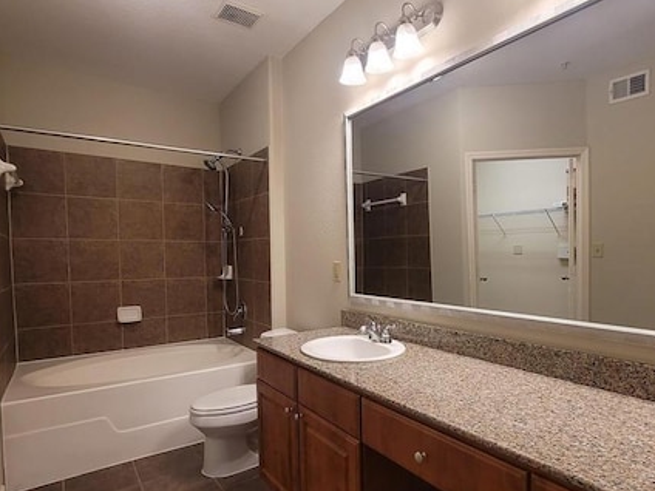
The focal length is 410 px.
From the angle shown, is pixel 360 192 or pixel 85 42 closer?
pixel 360 192

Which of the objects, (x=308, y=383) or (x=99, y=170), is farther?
(x=99, y=170)

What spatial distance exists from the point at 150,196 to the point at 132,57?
991mm

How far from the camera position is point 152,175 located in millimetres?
3480

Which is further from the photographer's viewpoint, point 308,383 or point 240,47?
point 240,47

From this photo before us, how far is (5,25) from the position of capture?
105 inches

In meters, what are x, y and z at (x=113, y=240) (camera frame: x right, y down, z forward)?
(-1.57, -0.02, 3.32)

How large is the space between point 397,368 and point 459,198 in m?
0.71

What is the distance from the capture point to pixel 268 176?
2867mm

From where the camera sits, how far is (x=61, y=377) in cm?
290

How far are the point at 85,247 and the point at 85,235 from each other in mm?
90

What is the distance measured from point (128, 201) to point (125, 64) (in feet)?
3.17

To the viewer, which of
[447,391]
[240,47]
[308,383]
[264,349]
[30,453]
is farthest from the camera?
[240,47]

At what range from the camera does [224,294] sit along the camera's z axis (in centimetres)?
366

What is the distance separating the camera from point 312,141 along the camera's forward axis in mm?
2516

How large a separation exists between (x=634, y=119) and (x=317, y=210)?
5.56 ft

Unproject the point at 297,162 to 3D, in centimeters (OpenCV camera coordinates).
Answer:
(-17, -52, 269)

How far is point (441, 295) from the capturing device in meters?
1.63

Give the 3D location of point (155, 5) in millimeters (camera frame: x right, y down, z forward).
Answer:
(-864, -1235, 2352)

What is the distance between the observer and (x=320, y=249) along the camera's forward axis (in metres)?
2.46

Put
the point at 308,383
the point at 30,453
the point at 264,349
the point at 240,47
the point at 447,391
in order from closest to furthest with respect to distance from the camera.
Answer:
the point at 447,391 < the point at 308,383 < the point at 264,349 < the point at 30,453 < the point at 240,47

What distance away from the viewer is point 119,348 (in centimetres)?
330

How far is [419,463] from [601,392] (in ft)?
1.76
